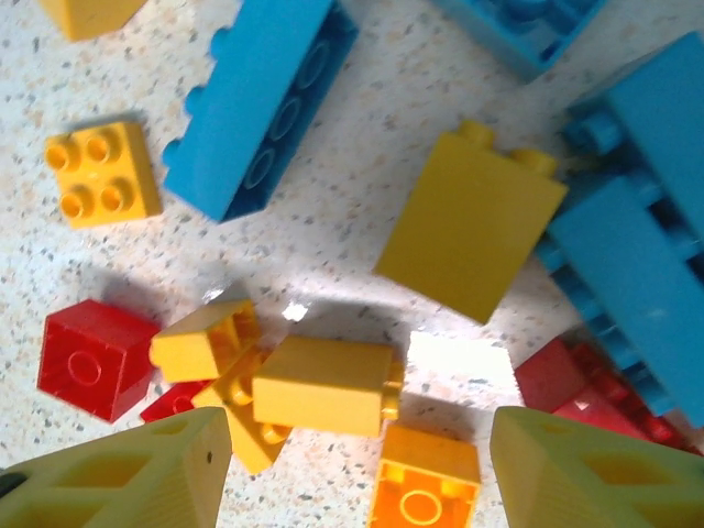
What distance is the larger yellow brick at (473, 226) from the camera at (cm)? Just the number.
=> 10.2
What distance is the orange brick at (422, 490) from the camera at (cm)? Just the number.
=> 13.6
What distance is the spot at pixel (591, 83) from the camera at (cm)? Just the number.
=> 11.8
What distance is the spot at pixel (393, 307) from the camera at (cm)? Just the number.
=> 14.5
